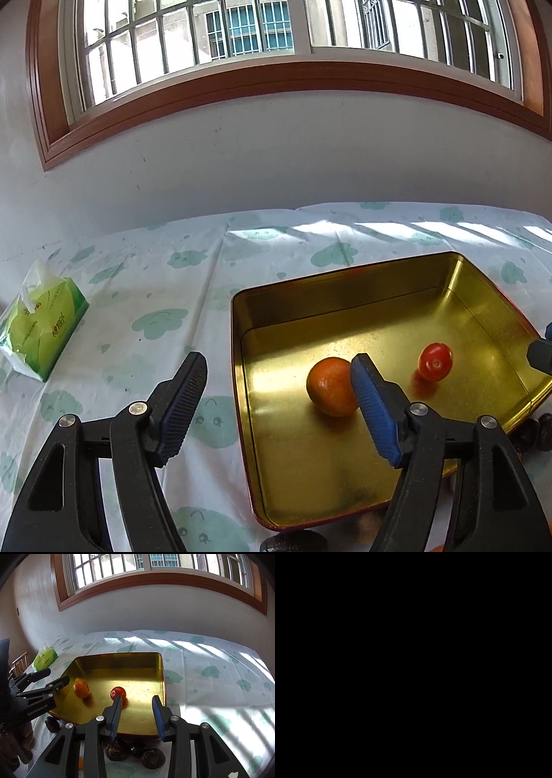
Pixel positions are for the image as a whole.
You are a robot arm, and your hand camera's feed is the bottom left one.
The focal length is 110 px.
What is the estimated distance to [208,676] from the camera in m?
0.221

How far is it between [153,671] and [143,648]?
0.121 metres

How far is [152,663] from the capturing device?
0.252 m

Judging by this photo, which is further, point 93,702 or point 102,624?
point 102,624

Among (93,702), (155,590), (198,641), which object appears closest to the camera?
(93,702)

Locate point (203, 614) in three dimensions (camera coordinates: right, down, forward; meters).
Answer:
(0.337, -0.286, 0.403)

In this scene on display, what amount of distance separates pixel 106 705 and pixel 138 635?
0.319 meters

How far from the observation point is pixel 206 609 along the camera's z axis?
37.7 cm

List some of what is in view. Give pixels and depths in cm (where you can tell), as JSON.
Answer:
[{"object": "green tissue pack", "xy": [45, 658]}, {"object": "wooden chair", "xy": [19, 664]}, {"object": "orange", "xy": [81, 686], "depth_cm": 19.6}, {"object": "red tomato", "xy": [118, 693]}, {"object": "gold tin tray", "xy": [160, 664]}]

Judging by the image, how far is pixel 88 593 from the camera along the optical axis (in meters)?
0.489

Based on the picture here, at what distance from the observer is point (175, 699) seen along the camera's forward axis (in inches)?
7.62

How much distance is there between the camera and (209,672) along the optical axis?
9.02 inches

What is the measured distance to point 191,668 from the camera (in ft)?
0.819

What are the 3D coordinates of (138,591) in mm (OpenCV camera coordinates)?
(8, -412, 436)

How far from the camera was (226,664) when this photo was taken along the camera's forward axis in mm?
242

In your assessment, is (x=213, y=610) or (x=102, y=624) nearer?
(x=213, y=610)

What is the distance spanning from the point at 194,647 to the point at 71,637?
688mm

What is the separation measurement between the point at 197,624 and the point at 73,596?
0.836 metres
